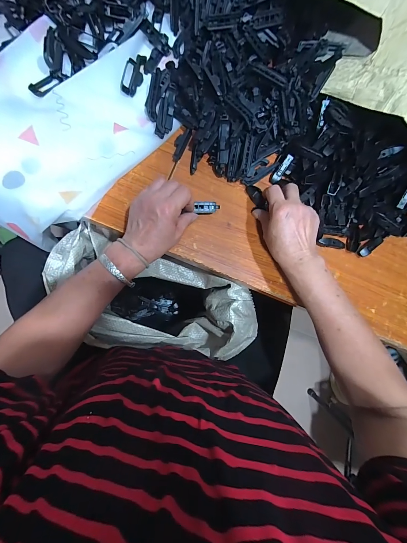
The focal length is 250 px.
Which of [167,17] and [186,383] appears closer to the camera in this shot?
[186,383]

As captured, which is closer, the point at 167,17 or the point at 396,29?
the point at 396,29

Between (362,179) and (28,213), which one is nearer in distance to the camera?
(28,213)

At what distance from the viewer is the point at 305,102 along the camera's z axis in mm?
407

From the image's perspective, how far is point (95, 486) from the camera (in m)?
0.173

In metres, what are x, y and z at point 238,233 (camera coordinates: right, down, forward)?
(0.060, -0.066, 0.425)

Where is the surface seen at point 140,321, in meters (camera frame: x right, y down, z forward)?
(-0.169, 0.133, 0.656)

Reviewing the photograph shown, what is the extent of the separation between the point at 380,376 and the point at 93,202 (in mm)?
458

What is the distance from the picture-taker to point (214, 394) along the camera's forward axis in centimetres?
27.8

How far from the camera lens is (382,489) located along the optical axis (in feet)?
0.678

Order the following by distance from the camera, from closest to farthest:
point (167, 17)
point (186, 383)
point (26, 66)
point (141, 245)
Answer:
point (186, 383) < point (141, 245) < point (26, 66) < point (167, 17)

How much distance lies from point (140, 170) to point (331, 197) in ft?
1.071

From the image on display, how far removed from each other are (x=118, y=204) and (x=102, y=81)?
0.198 metres

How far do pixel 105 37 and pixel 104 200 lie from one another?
11.30 inches

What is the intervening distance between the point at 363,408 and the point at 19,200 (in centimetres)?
56.2

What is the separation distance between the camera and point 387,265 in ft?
1.493

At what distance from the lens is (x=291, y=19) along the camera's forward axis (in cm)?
40.5

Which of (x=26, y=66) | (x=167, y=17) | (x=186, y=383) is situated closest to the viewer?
(x=186, y=383)

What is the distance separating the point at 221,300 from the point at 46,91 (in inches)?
17.27

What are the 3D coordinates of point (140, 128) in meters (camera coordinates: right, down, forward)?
(-0.105, -0.238, 0.408)

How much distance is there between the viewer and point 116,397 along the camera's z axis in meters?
0.241

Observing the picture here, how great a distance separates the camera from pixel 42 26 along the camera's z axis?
37.9 centimetres

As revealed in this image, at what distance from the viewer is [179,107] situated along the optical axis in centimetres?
42.0
